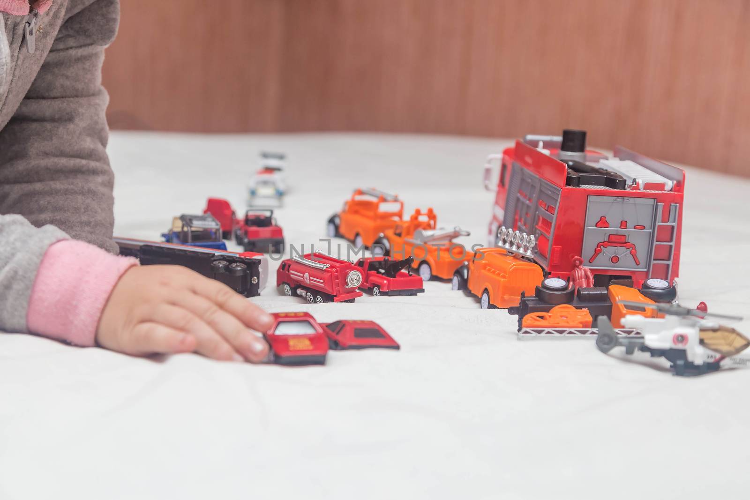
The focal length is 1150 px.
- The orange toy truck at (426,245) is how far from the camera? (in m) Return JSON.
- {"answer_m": 0.968}
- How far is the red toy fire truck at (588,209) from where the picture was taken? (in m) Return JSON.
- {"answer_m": 0.859}
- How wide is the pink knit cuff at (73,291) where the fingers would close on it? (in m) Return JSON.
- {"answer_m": 0.059}
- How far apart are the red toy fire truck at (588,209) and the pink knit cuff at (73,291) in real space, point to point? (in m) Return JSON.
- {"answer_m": 0.392}
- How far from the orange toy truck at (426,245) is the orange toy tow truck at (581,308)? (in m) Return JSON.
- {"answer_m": 0.208}
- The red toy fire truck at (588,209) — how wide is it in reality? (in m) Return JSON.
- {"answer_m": 0.108}
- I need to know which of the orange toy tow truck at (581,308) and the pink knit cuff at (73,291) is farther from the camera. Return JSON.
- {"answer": "orange toy tow truck"}
